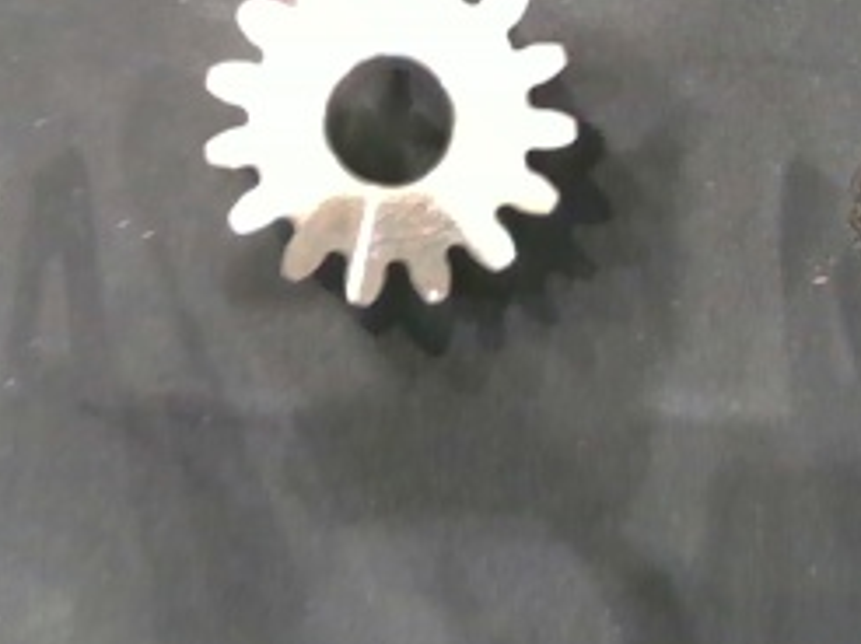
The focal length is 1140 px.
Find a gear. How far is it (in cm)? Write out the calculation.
Location: (376, 19)
Opposite edges: (250, 119), (568, 119)
Size in the image = 568 − 250 = 318 px
Physical size ≈ 3.7 cm
Distance from the camera = focal length × physical size / size in the image = 1140 × 3.7 / 318 = 13.3 cm
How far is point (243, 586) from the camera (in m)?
0.161
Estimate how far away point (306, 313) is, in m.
0.158
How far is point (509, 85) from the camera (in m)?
0.132
